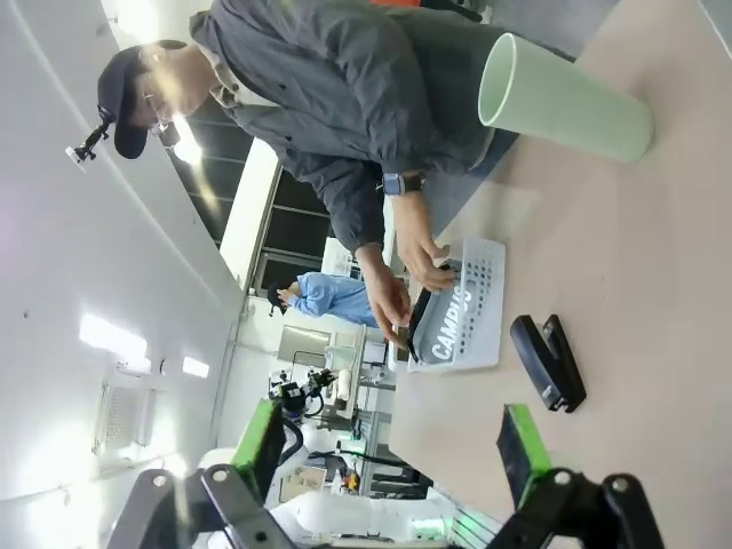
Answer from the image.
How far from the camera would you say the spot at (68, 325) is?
200.5 centimeters.

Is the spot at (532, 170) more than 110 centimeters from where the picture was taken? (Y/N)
N.

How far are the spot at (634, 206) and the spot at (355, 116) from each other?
50.2 centimeters.

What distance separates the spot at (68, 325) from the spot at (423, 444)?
221.4 centimeters.

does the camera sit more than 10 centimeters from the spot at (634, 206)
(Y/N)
Y.

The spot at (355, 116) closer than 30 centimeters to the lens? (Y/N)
N.

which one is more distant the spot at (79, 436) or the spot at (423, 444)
The spot at (79, 436).

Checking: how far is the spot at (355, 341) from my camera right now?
253.2 centimeters.

